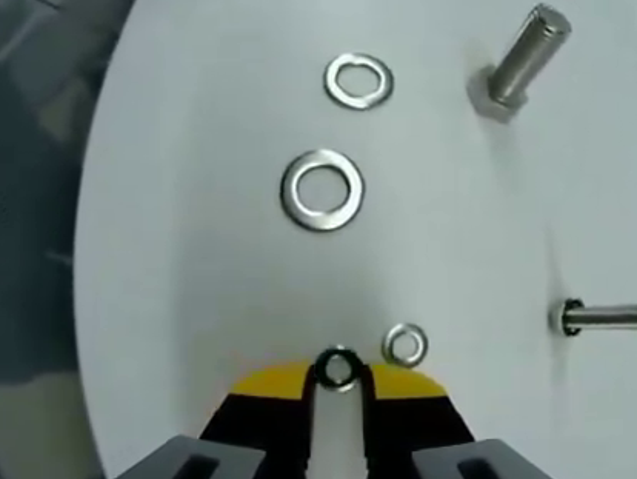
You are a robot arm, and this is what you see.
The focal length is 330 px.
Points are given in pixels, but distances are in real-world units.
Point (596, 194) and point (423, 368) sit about 13.6 cm from each other.
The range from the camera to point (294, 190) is 13.5 cm.
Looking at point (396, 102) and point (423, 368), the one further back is point (396, 102).
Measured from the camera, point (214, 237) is 13.4 cm away.
